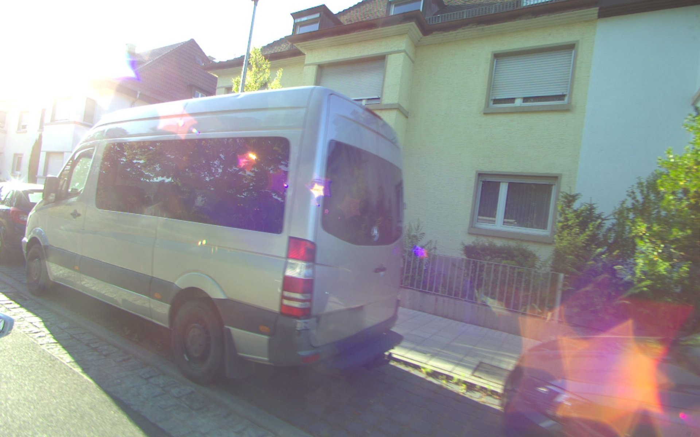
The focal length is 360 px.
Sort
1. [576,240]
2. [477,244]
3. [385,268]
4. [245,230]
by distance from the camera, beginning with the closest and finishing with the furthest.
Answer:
[245,230] → [385,268] → [576,240] → [477,244]

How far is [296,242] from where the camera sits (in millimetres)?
2678

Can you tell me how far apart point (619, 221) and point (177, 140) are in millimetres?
7364

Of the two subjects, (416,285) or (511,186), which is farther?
(511,186)

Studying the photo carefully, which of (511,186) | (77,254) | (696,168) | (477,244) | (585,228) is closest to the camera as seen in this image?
(77,254)

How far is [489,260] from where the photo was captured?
21.2ft

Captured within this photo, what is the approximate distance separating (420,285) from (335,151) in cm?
499

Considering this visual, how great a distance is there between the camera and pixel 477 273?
266 inches

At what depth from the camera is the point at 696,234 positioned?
476 centimetres

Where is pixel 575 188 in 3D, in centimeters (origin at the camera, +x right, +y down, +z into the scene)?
(514, -88, 825)

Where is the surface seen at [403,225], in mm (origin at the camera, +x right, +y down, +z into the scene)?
(585, -32, 4085)

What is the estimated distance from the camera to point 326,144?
9.12ft

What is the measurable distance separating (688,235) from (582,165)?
12.7 feet

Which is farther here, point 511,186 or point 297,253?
point 511,186

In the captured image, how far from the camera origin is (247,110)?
10.4ft

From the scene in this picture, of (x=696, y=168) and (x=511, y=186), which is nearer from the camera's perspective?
(x=696, y=168)

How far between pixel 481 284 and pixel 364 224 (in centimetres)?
480

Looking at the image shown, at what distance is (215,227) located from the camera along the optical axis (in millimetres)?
3122

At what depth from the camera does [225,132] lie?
325 cm

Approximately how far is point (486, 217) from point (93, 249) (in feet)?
28.4

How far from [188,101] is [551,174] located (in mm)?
7977

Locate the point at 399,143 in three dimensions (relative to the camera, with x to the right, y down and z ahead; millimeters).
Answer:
(527, -901, 3959)

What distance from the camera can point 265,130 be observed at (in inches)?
120
